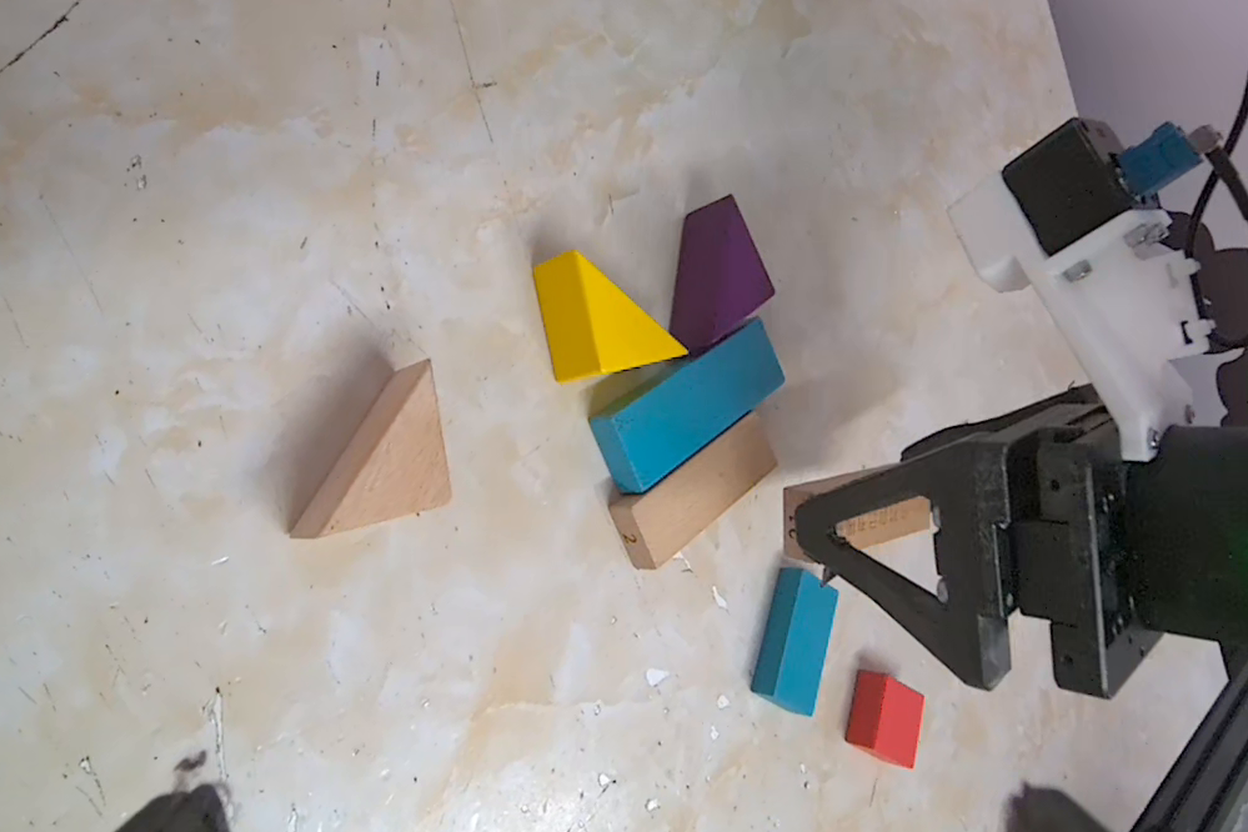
Question: Teleop here, how wide is the purple block at x=726, y=282 so I can set the jaws? A rough figure will do.
Answer: 36 mm

Question: What depth does the camera see the purple block at x=726, y=282 at? A rough figure will do.
Answer: 326 mm

